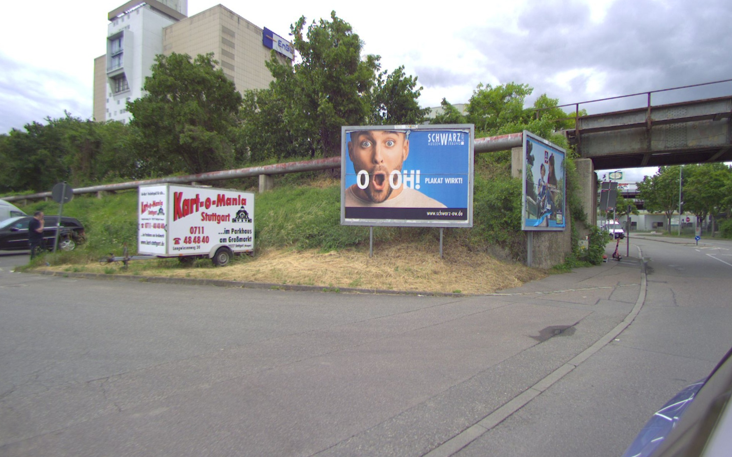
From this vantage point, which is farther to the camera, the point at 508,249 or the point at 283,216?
the point at 283,216

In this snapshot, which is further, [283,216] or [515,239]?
[283,216]

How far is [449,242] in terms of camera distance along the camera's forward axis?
1158 centimetres

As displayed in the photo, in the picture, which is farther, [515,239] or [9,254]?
[9,254]

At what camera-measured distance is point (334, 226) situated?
12723 millimetres

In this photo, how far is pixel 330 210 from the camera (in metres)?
13.7

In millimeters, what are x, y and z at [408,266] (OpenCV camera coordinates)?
(1092, 933, 9846)

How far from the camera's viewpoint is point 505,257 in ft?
38.1

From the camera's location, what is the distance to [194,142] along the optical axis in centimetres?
2389

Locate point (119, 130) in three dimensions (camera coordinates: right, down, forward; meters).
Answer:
(-34.34, -13.17, 52.61)

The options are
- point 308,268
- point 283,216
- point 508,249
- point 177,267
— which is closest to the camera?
point 308,268

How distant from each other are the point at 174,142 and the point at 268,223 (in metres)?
14.8

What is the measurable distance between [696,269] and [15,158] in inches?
2504

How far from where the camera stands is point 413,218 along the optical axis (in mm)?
11269

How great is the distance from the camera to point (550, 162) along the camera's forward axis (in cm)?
1257

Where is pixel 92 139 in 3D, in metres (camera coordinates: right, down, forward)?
(-28.49, -8.90, 39.21)

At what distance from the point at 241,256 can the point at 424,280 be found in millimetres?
6124

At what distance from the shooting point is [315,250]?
1200cm

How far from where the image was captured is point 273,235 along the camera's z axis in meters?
13.7

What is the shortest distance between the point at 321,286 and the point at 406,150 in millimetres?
4749

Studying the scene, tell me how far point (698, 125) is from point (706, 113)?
2.67ft

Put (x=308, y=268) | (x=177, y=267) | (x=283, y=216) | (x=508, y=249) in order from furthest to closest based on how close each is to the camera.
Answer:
(x=283, y=216), (x=508, y=249), (x=177, y=267), (x=308, y=268)

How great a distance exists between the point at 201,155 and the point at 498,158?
20168mm
